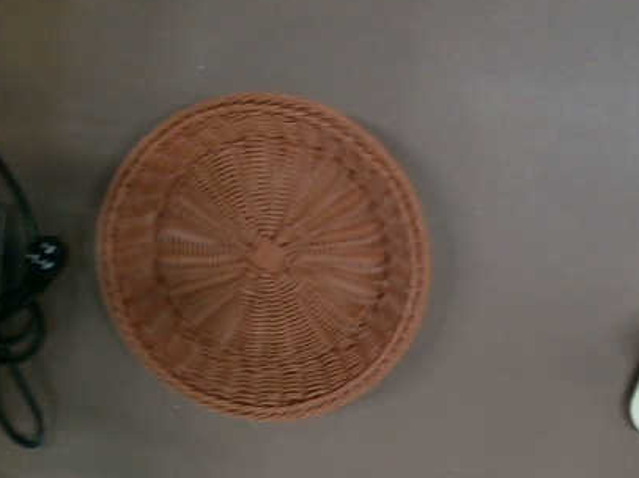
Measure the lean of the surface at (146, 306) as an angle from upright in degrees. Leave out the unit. 36
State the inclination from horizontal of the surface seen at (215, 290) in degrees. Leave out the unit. 2
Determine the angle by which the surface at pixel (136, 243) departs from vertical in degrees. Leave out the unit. 38
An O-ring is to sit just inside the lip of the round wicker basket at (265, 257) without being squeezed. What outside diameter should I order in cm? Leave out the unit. 27
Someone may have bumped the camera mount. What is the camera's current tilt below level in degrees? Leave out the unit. 77
